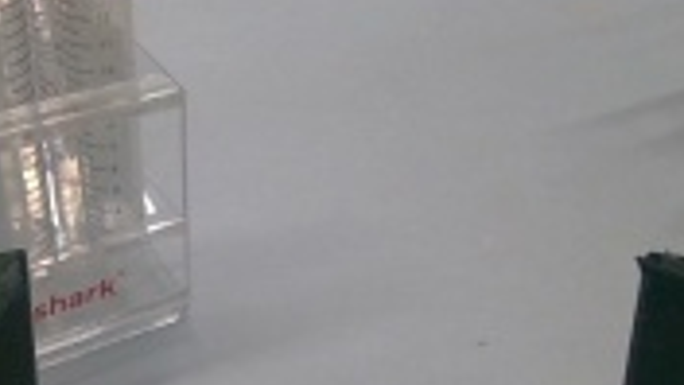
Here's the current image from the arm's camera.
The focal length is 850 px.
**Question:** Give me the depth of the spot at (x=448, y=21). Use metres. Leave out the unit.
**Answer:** 0.400

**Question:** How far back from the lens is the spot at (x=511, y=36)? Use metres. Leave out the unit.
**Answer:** 0.394

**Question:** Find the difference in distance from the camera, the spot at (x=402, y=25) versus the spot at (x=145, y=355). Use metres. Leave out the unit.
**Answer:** 0.175

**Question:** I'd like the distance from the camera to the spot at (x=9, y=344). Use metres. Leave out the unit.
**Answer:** 0.083

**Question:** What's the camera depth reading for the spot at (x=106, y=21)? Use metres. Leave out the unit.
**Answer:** 0.181

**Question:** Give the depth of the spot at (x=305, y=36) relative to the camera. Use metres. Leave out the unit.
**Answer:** 0.377

